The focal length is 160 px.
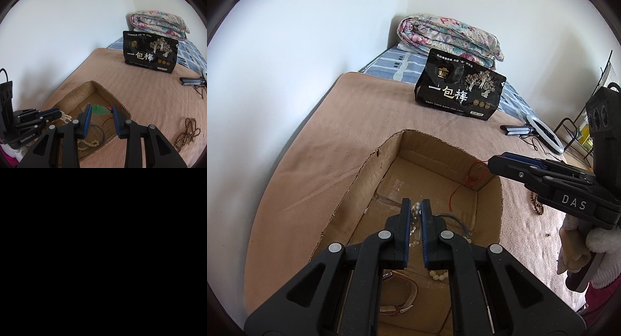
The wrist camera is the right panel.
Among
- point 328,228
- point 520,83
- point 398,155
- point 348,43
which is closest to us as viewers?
point 328,228

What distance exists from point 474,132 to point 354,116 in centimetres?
29.0

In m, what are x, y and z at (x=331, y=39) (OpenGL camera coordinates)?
(-0.202, 0.300, -0.260)

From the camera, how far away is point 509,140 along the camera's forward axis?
412 mm

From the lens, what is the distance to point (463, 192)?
0.252 metres

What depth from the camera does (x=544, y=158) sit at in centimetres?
42.8

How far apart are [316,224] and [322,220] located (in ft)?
0.037

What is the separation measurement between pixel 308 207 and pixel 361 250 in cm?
16.6

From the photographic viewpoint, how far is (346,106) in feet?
1.071

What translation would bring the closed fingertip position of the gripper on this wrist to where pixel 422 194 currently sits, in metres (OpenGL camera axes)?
(0.011, -0.011, -0.101)

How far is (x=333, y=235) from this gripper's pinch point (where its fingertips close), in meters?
0.088

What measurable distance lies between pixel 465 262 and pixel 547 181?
0.255ft

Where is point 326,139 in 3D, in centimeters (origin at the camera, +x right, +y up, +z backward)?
(-16.1, 4.3, -25.7)

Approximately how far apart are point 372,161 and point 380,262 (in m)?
0.135

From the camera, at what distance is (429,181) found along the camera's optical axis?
24.9cm

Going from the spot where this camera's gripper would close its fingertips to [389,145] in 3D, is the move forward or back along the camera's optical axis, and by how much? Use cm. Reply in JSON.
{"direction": "forward", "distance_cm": 8.2}

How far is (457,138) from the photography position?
349mm

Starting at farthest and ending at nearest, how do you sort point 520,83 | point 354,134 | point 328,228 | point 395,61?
point 520,83, point 395,61, point 354,134, point 328,228

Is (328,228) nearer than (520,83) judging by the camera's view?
Yes

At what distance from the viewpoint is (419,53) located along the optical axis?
33.44 inches

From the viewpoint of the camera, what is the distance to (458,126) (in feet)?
1.249

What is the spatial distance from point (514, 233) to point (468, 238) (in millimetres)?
107

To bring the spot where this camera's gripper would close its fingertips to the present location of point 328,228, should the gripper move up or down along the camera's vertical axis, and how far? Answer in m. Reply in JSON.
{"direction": "down", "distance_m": 0.026}

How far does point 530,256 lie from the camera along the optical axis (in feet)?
0.652

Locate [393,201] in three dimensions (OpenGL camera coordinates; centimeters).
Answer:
(-2.9, -5.3, -21.4)

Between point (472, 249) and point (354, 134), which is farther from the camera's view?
point (354, 134)

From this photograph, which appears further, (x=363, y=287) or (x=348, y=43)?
(x=348, y=43)
